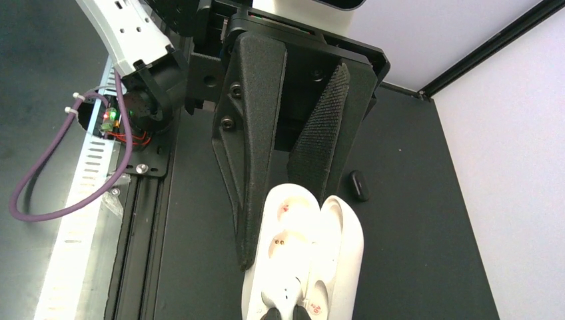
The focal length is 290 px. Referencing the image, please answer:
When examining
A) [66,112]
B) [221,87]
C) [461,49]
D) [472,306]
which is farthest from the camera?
[461,49]

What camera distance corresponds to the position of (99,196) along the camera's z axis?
37.9 cm

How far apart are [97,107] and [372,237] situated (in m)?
0.54

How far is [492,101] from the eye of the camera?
72.7cm

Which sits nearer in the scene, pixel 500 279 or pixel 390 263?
pixel 390 263

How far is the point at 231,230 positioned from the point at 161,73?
0.832 ft

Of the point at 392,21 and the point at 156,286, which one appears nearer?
the point at 156,286

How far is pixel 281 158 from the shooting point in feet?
1.82

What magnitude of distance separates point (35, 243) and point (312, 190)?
0.40 m

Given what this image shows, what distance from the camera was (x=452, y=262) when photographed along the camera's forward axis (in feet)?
2.09

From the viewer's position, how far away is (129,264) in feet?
1.27

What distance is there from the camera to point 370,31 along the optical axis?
69.3 centimetres

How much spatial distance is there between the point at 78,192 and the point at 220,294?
0.801ft

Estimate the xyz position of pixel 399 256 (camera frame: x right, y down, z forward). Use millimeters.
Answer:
(244, 194, 584)

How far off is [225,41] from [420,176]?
0.70 metres

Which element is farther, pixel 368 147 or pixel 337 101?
pixel 368 147

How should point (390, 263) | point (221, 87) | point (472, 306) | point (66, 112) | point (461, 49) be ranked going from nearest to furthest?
point (221, 87), point (66, 112), point (390, 263), point (472, 306), point (461, 49)

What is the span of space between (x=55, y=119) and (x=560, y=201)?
918 millimetres

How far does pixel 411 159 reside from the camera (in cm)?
71.8

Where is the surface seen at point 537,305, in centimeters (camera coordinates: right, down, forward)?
(52.6, 29.4, 58.4)

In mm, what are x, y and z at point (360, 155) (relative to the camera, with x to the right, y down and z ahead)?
(184, -12, 651)

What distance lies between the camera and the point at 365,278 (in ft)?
1.74

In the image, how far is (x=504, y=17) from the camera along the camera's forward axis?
26.64 inches
